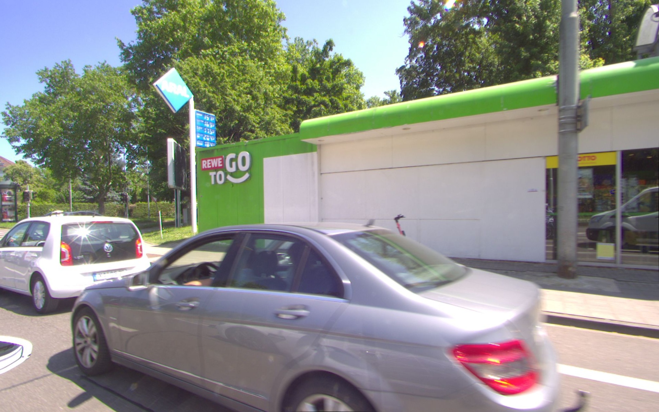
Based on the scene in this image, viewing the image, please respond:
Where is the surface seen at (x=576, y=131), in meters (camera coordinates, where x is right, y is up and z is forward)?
(4.73, 1.49, 6.47)

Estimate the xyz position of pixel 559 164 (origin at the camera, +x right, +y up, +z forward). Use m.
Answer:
(5.23, 1.05, 7.68)

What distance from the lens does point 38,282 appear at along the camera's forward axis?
17.2 ft

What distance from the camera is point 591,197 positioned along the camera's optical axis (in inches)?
291

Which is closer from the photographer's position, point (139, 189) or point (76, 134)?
point (76, 134)

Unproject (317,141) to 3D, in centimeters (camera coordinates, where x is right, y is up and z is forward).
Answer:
(-39, 208, 1034)

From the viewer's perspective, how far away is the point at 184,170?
2310 centimetres

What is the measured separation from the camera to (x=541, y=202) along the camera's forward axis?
7838mm

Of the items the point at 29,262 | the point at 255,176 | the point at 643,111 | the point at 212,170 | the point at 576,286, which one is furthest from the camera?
the point at 212,170

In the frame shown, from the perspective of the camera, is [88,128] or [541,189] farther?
[88,128]

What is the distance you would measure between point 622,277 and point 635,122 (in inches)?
122

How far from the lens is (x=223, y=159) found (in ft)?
42.1

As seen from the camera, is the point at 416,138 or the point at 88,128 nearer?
the point at 416,138

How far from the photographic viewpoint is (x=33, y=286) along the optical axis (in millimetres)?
5423

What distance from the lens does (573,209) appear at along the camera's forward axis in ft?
21.4

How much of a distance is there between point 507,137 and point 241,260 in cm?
717

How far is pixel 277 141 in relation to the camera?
38.2 feet

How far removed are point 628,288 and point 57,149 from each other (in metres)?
46.9

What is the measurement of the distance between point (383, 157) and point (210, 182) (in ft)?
24.0

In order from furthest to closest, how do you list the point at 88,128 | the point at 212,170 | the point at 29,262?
the point at 88,128 → the point at 212,170 → the point at 29,262

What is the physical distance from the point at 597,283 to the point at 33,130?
5152 cm

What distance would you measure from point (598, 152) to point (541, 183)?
3.95 ft

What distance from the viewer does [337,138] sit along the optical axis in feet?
33.5
